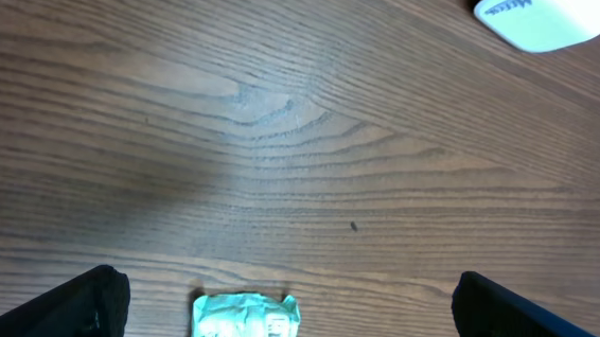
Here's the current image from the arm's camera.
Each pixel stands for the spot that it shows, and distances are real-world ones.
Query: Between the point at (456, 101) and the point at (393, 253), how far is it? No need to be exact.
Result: 0.14 m
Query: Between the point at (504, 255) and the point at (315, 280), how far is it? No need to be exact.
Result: 0.21 m
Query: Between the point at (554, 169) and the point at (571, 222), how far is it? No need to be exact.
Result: 0.08 m
